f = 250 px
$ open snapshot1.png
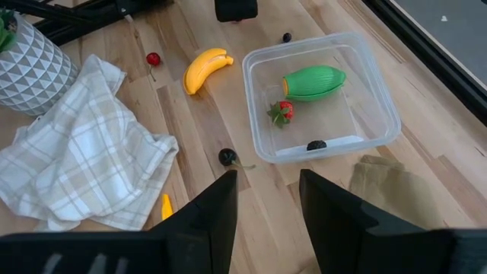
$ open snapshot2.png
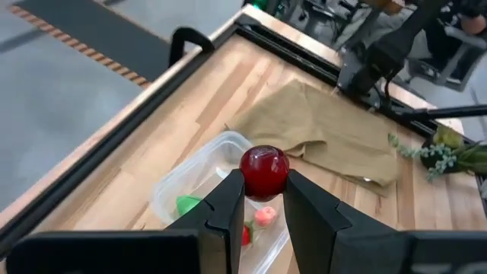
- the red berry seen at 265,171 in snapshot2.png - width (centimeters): 1.8
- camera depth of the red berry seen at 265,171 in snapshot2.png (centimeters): 9.7
